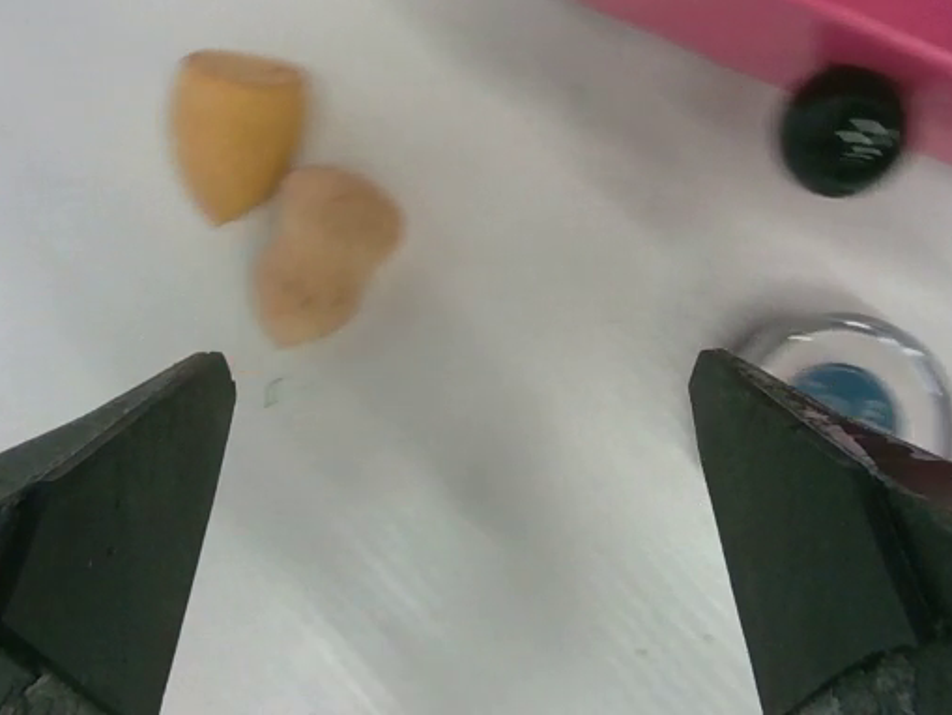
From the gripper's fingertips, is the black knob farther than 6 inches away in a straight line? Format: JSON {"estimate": false}
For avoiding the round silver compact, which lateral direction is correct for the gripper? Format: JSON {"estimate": "left"}
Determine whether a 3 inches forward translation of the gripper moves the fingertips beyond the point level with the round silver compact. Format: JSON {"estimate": true}
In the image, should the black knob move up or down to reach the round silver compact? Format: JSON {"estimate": "down"}
